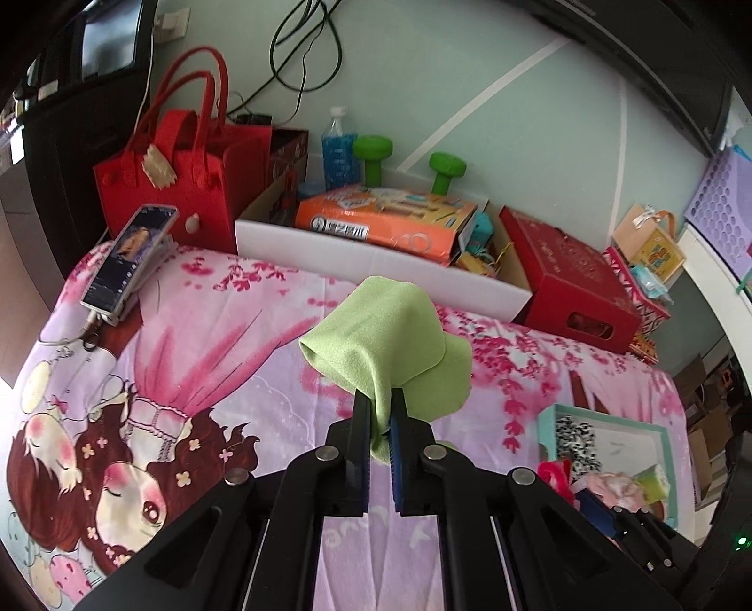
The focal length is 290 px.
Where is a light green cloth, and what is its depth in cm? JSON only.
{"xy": [385, 340], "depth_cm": 11.7}
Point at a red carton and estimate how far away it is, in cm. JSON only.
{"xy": [578, 300], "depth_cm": 40.4}
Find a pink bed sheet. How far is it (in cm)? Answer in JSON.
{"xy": [181, 382], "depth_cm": 21.1}
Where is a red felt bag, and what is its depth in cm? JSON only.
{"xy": [220, 164], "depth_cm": 25.9}
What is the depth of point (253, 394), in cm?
22.5
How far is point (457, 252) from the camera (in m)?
0.33
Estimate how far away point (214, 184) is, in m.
0.28
